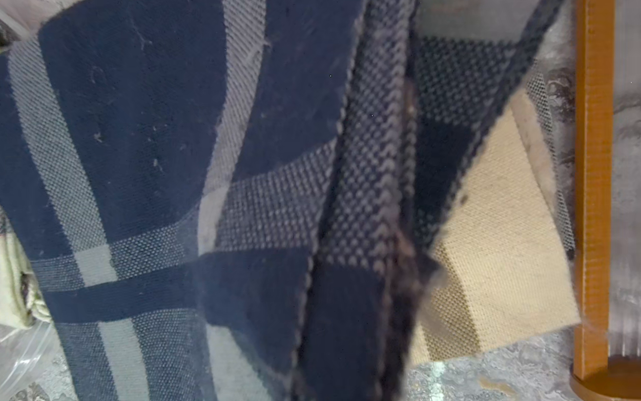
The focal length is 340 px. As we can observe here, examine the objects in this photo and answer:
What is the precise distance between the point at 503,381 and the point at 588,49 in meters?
0.24

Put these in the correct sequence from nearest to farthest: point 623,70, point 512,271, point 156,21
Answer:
point 156,21
point 512,271
point 623,70

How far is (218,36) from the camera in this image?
14.6 centimetres

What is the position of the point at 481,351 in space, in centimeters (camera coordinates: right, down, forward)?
(9.9, 8.6, 20.9)

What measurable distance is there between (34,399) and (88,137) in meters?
0.31

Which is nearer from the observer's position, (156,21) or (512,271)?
(156,21)

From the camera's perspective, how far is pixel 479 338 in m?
0.21

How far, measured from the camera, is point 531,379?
27.4cm

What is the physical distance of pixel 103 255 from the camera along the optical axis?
0.21 metres

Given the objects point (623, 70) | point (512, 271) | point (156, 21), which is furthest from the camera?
point (623, 70)

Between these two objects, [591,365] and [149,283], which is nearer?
[149,283]

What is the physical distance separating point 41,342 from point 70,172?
236 mm

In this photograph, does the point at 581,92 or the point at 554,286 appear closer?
the point at 554,286

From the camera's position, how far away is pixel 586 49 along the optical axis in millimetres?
214

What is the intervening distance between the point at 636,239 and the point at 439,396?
18.9cm

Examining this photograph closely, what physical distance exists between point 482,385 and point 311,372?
0.28m

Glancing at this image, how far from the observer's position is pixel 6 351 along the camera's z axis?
1.168ft

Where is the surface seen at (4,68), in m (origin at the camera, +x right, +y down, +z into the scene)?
(-0.184, -0.072, 0.207)

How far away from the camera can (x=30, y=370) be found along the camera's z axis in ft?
1.16

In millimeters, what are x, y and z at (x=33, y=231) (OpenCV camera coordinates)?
(-181, 18, 225)

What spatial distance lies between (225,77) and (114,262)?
135 mm

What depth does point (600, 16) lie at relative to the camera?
0.21 meters

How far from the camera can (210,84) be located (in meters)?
0.15
